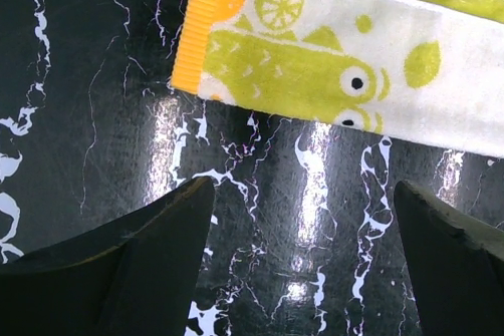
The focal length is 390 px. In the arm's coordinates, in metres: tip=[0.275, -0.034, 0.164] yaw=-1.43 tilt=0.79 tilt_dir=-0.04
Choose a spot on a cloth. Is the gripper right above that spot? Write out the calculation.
Cloth: at (285, 39)
Going straight down, the gripper lands at: (269, 145)
Error right in the image: about 0.009 m
Error up in the image: about 0.077 m
Image right, in the arm's axes = (cos(yaw), sin(yaw)) = (cos(-1.43), sin(-1.43)) = (0.140, -0.990)
Image up, in the arm's axes = (-sin(yaw), cos(yaw)) = (0.990, 0.140)
Move = error right * image right + error up * image up = 0.009 * (0.140, -0.990) + 0.077 * (0.990, 0.140) = (0.077, 0.002) m
Target = tip + move = (0.275, -0.034) + (0.077, 0.002) = (0.352, -0.032) m
Distance to move = sqrt(0.077^2 + 0.002^2) = 0.077 m
Lined up (within 0.02 m)? 0.077 >= 0.02, so no
